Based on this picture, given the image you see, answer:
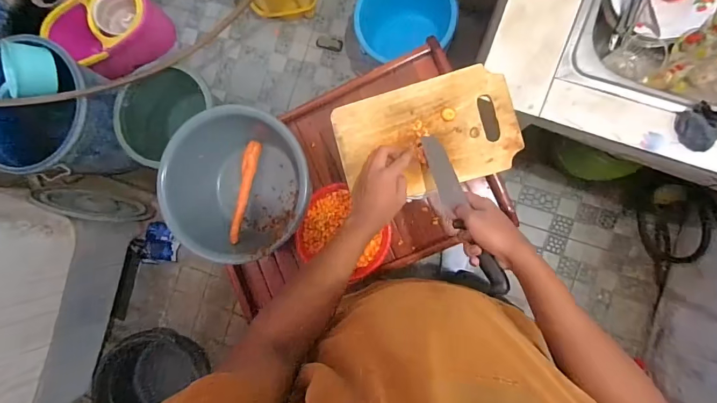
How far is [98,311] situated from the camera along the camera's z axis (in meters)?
1.399

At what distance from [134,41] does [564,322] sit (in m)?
1.637

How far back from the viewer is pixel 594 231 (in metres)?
1.406

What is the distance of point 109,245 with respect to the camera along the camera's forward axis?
1.381m

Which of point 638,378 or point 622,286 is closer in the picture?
point 638,378

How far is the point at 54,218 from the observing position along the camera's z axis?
1186 millimetres

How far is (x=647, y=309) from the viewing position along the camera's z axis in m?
1.372

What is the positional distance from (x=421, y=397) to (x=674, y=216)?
1414mm

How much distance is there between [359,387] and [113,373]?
154.8cm

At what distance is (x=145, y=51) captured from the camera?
149.4 centimetres

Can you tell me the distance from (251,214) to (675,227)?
4.412ft

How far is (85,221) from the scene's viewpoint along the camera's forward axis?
130.3 centimetres

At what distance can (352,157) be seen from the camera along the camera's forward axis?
0.664 metres

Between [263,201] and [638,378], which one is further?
[263,201]

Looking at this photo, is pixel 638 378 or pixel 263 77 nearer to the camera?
pixel 638 378

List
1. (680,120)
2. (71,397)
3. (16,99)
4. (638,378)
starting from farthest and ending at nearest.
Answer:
(71,397)
(16,99)
(680,120)
(638,378)

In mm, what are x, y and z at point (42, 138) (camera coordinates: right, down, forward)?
(-1080, -216, 1318)

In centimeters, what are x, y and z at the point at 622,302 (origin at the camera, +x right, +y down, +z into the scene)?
(96.1, 36.7, 140.7)

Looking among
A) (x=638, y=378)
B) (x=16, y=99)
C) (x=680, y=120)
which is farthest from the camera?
(x=16, y=99)

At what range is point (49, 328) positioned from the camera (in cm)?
111.6

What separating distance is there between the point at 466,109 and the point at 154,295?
144.5cm

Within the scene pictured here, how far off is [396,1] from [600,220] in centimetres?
108.9

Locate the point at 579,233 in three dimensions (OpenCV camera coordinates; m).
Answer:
(0.794, 0.115, 1.388)
